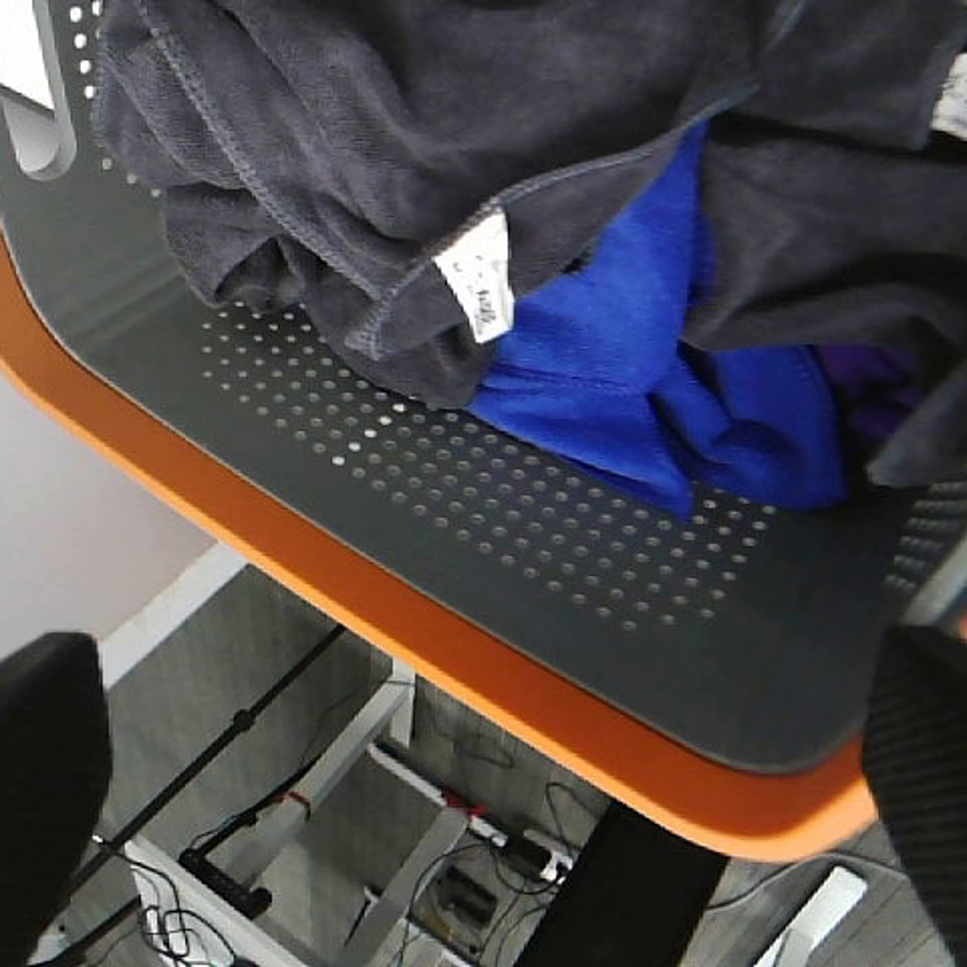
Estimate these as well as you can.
To line the gripper up with the towel @ (353,121), it should move 40 mm to the left and 54 mm up.
Along where the gripper points, the separation between its tips and the grey perforated basket @ (512,546) is 237 mm.
Distance from the claw tips to the blue cloth @ (653,343) is estimated at 231 mm.
